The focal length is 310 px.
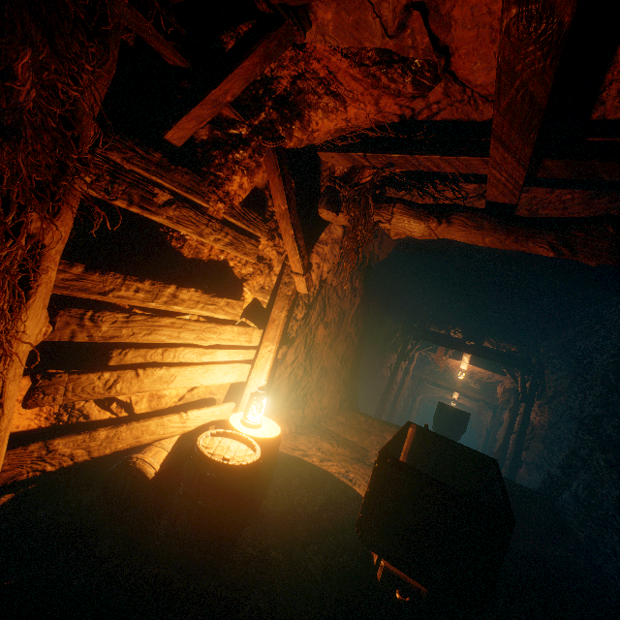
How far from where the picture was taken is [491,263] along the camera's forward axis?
22.3 ft

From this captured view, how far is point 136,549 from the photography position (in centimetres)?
264

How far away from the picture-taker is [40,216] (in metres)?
1.44

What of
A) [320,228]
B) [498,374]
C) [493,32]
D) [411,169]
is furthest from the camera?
[498,374]

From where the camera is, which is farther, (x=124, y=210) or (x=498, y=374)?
(x=498, y=374)

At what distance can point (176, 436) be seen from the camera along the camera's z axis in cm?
337

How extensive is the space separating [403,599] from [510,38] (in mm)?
3818

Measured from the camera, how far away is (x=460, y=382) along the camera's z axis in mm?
16156

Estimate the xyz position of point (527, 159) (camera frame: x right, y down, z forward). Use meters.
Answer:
(1.59, -1.10, 2.27)

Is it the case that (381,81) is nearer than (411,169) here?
Yes

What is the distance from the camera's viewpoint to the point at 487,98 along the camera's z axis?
2.39m

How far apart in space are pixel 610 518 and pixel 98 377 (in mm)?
7029

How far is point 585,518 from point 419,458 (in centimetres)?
353

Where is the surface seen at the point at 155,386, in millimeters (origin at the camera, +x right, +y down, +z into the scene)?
(-1454, 716, 2918)

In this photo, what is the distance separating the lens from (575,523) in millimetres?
4988

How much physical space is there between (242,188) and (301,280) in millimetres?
1282

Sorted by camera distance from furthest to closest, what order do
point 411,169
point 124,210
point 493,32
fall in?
1. point 411,169
2. point 124,210
3. point 493,32

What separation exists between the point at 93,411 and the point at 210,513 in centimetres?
156

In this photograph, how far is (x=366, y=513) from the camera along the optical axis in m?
2.66

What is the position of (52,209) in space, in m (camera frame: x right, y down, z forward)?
(-1.35, -0.52, 1.62)

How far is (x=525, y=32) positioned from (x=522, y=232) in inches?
73.8

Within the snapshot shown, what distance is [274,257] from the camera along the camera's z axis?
3.81m

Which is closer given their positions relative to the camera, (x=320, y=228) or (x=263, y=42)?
(x=263, y=42)
